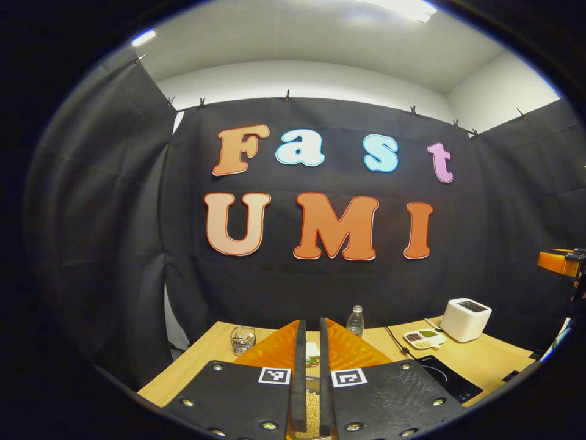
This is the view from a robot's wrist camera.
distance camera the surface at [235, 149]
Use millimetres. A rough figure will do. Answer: Depth: 859 millimeters.
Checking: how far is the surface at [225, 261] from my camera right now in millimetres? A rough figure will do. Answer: I'd estimate 837 millimeters.
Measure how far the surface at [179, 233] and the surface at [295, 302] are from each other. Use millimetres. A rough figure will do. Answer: I'd say 671 millimeters.
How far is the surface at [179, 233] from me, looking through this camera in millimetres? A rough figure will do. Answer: Its depth is about 862 millimeters.
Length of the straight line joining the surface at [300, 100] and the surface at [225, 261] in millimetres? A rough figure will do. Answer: About 978 millimeters.
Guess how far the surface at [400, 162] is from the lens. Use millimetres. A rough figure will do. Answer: I'd estimate 762 millimeters.
